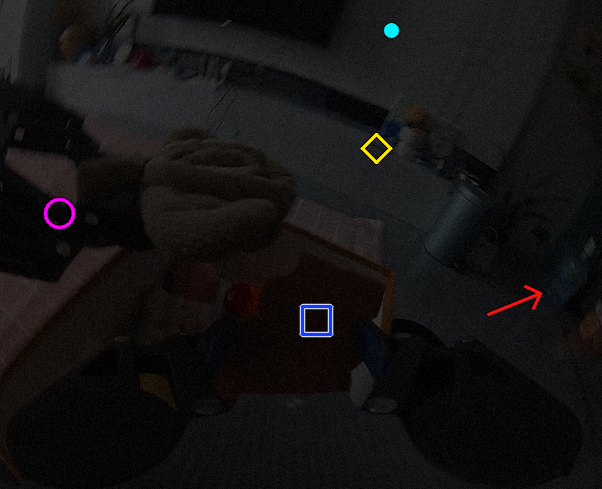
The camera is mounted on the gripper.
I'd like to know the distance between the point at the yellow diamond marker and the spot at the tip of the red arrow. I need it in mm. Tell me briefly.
It's about 1550 mm.
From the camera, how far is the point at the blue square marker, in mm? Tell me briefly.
140 mm from the camera.
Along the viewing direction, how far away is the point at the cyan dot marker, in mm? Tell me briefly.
The point at the cyan dot marker sits about 1210 mm away.
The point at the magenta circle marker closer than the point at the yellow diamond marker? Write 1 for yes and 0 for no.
1
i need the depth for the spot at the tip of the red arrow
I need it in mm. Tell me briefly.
Its depth is about 1560 mm.
